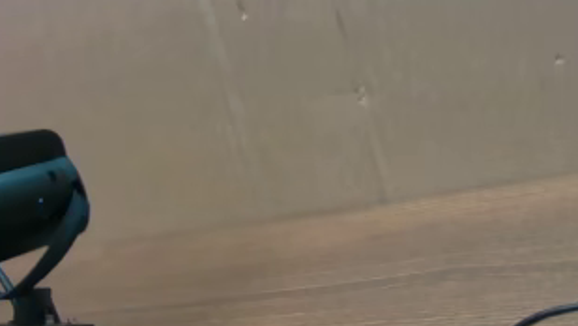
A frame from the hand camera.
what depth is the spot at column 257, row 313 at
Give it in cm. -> Approx. 52 centimetres.
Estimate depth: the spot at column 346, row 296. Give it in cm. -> Approx. 49 centimetres.
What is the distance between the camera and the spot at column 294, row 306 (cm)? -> Approx. 51 centimetres.
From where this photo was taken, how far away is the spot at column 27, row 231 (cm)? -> Approx. 35 centimetres.
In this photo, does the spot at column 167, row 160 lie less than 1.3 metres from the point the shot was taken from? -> Yes.
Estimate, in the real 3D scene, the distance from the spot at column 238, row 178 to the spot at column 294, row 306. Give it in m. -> Approx. 0.23 metres.
